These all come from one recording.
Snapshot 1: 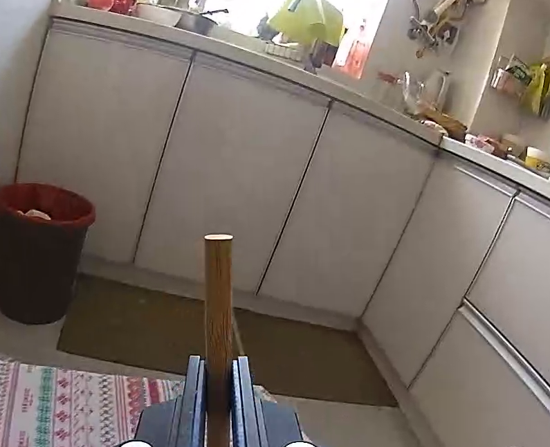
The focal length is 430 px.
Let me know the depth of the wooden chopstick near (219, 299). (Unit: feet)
approx. 0.4 feet
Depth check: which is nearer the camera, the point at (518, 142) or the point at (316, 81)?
the point at (316, 81)
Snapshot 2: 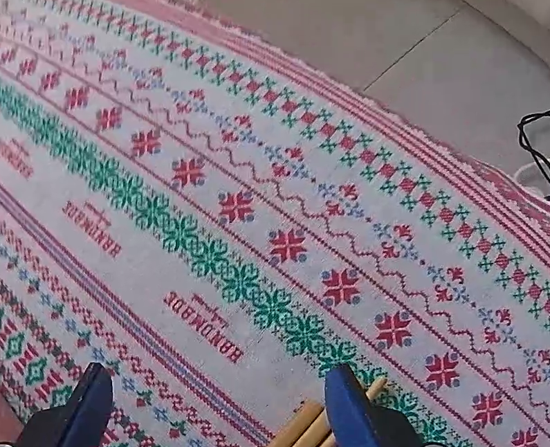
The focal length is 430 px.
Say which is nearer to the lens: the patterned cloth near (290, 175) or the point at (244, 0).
the patterned cloth near (290, 175)
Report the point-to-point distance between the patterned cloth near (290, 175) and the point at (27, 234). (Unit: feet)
approx. 0.5 feet
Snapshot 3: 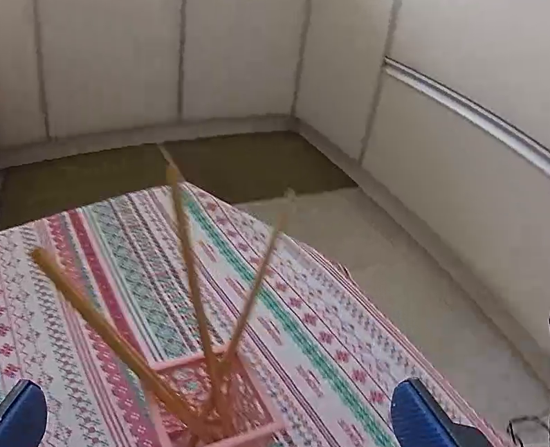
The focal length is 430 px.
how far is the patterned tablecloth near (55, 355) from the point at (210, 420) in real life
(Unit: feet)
approx. 0.6 feet
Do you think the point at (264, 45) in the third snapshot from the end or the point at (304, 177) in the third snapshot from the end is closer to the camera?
the point at (304, 177) in the third snapshot from the end
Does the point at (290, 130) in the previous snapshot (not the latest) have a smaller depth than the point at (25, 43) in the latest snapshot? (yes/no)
yes
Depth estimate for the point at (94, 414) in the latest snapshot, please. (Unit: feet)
approx. 1.1 feet
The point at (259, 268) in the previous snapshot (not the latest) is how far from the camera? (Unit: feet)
approx. 0.6 feet
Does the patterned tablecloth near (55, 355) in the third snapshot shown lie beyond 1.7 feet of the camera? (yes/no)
no
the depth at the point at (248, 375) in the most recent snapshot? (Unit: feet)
approx. 0.9 feet
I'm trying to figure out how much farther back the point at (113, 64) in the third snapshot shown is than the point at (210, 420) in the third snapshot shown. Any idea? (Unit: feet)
approx. 2.6 feet
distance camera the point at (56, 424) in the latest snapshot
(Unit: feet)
approx. 1.0 feet
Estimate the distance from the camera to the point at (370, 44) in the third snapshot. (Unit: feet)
approx. 3.4 feet
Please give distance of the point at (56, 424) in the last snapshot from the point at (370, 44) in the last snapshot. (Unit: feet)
approx. 3.5 feet
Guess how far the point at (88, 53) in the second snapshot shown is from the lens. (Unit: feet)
approx. 0.8 feet
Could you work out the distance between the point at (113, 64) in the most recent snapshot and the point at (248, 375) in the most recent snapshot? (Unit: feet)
approx. 3.4 feet
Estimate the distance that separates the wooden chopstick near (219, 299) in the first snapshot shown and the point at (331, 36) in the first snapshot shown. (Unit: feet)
approx. 4.9 feet
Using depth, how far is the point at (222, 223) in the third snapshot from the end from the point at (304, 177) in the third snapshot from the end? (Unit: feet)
approx. 0.9 feet
